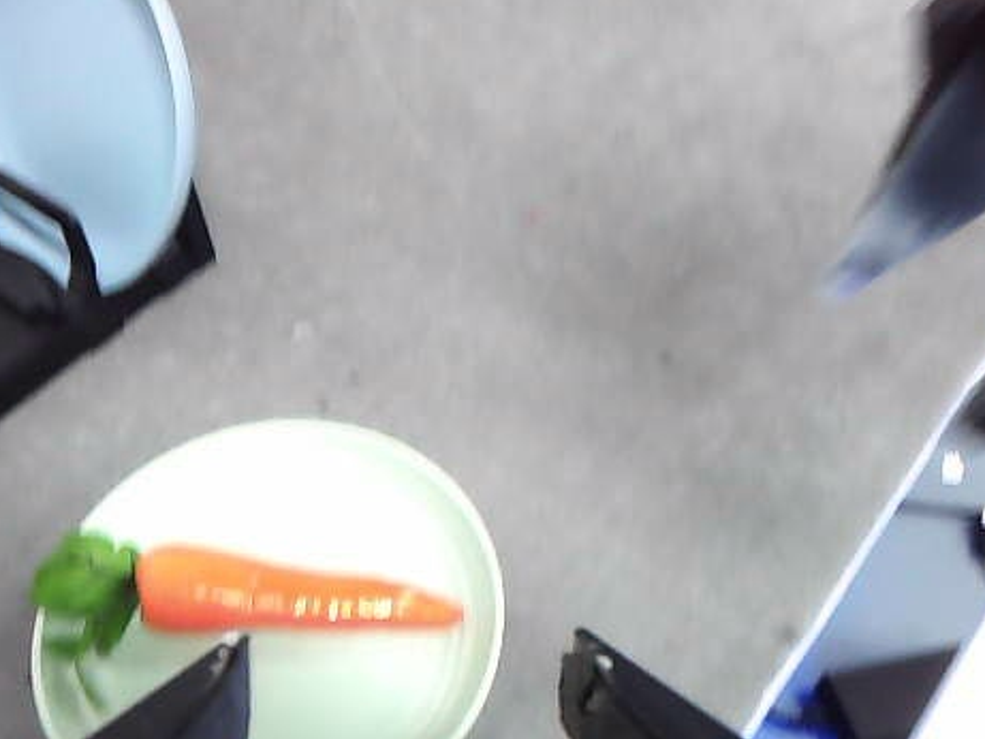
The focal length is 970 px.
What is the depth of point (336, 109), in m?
0.65
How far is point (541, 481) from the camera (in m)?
0.47
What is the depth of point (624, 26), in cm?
68.6
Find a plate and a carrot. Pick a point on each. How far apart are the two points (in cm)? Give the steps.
Plate: at (357, 712), depth ~ 41.1 cm
Carrot: at (191, 586), depth ~ 42.6 cm
Gap across the image ~ 9.0 cm
Depth gap = 42.6 - 41.1 = 1.5 cm
Straight-line distance = sqrt(gap across the image**2 + depth gap**2) = sqrt(9.0**2 + 1.5**2) = 9.1 cm
